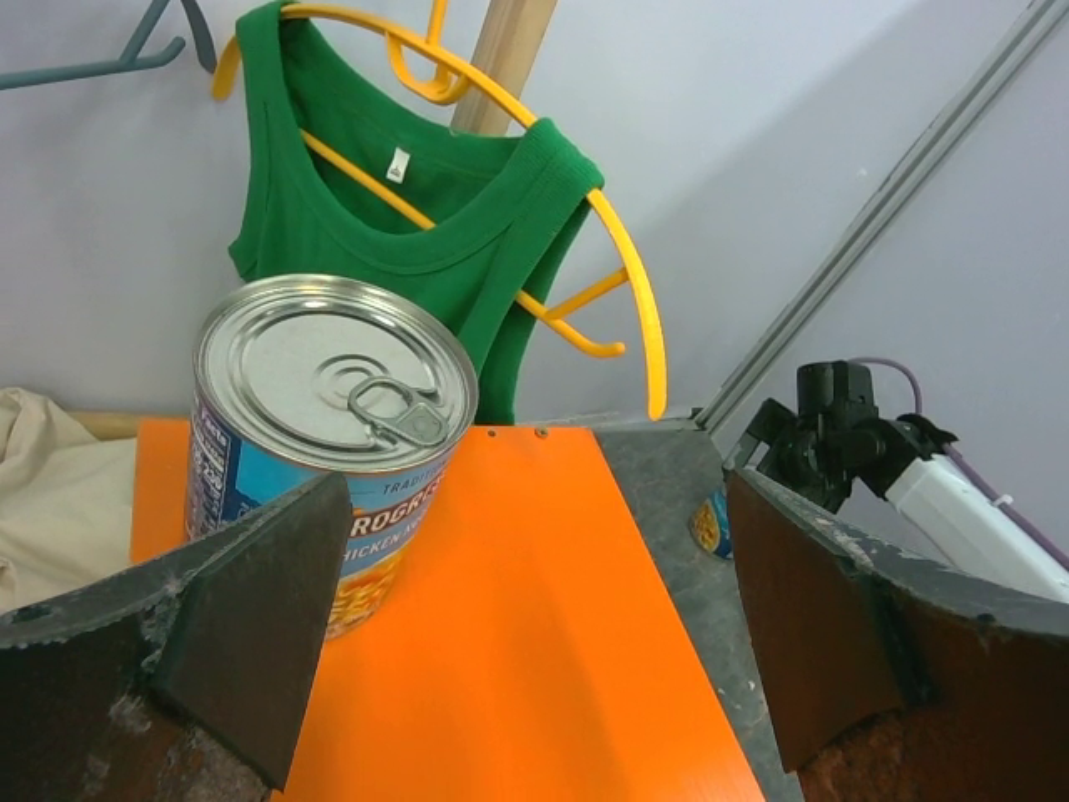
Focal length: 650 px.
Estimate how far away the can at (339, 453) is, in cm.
18.5
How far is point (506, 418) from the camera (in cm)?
40.3
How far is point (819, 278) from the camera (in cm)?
90.8
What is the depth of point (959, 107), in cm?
75.5
